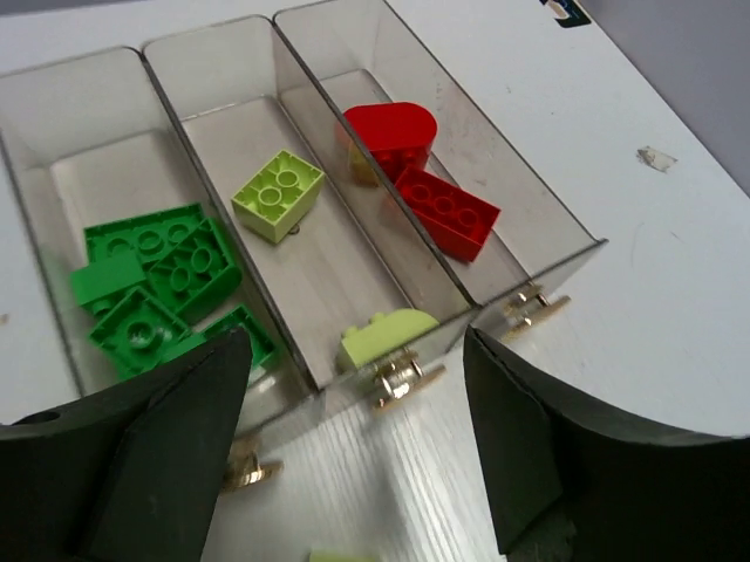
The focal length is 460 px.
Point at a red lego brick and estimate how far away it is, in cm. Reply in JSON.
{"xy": [396, 131], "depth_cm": 28.4}
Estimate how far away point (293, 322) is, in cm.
25.7
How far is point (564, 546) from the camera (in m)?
0.076
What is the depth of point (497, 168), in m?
0.271
